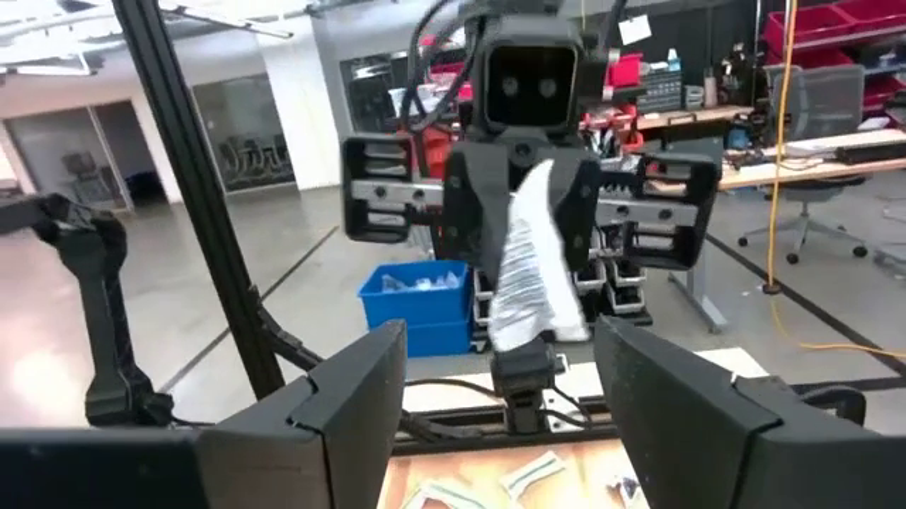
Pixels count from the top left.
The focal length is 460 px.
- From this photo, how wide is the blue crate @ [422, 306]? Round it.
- approx. 2 feet
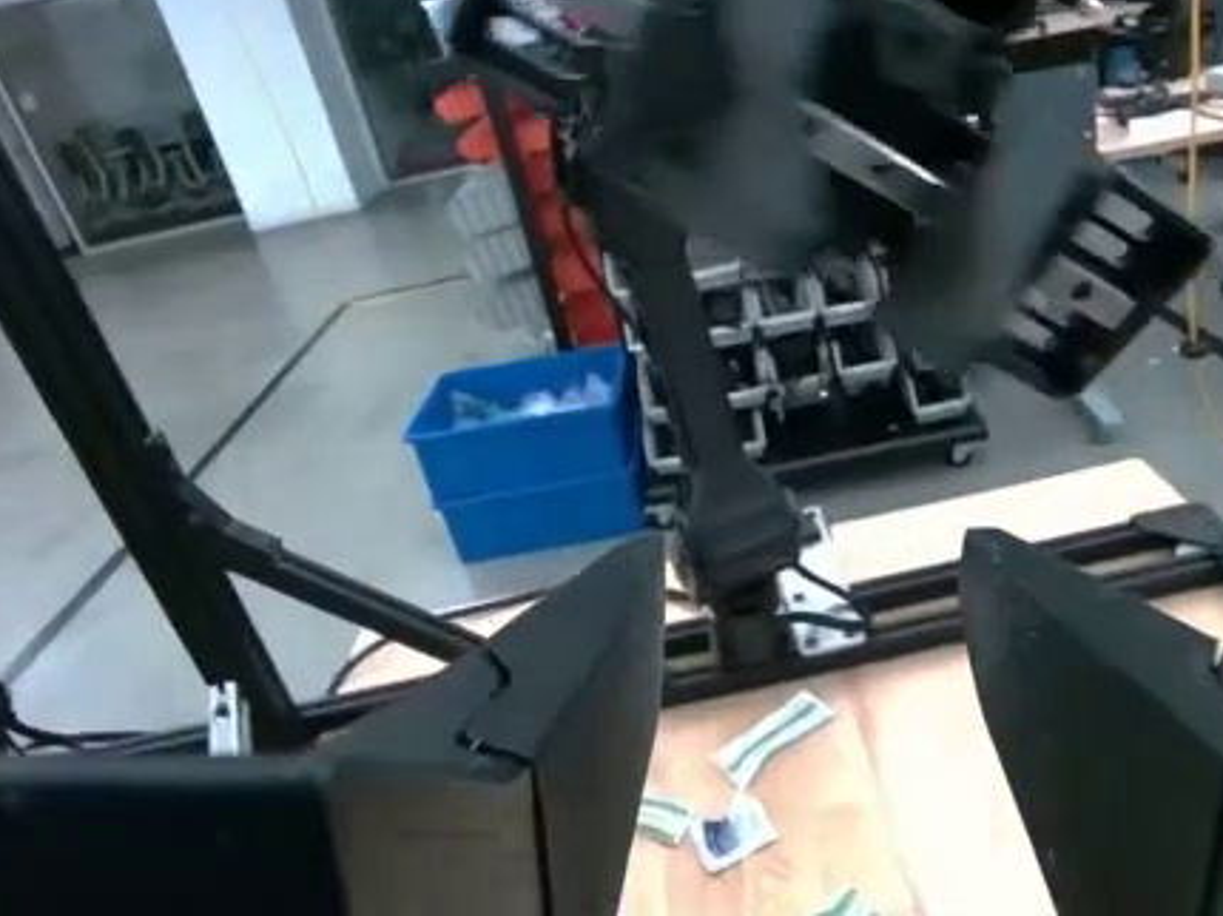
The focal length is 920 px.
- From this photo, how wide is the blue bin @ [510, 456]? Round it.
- approx. 2 feet
